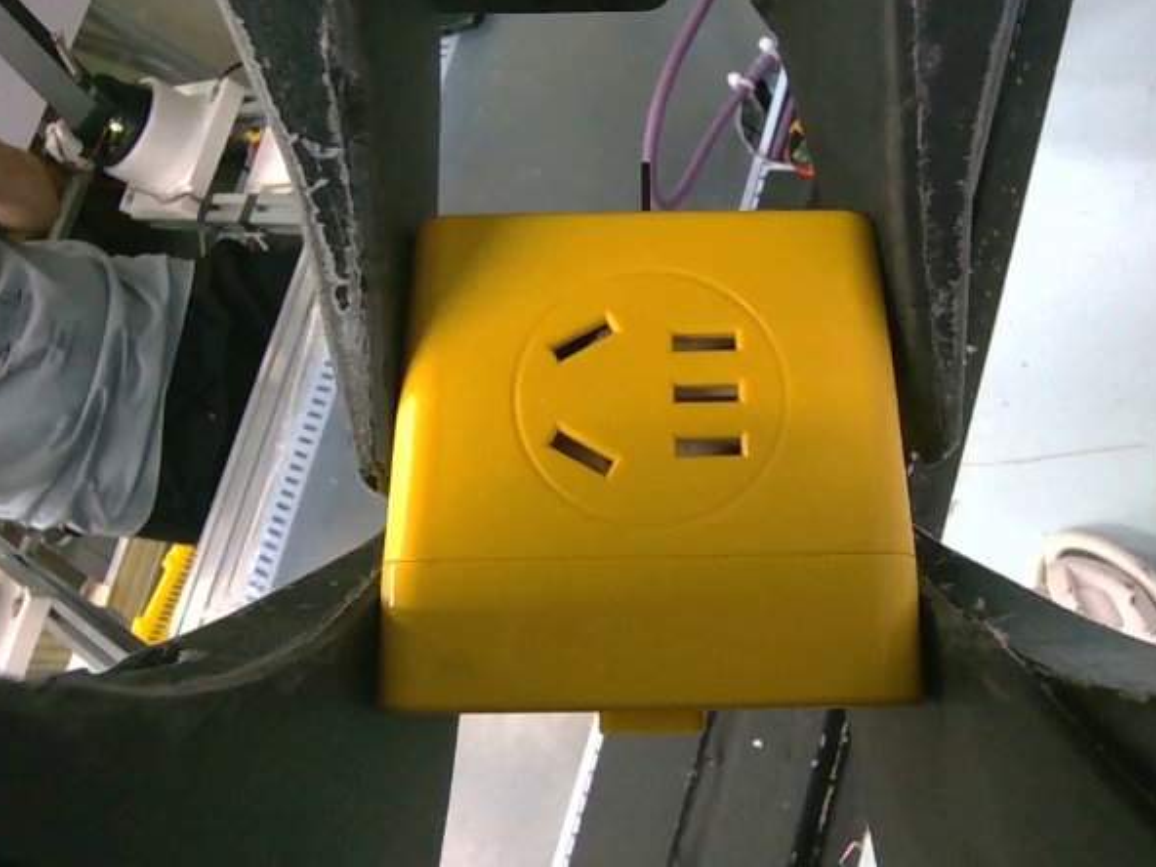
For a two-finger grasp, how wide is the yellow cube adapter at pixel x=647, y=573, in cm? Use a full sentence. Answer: The yellow cube adapter at pixel x=647, y=573 has a width of 5.6 cm.
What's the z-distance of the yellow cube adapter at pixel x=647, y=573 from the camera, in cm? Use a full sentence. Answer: The yellow cube adapter at pixel x=647, y=573 lies at roughly 8.9 cm from the camera.
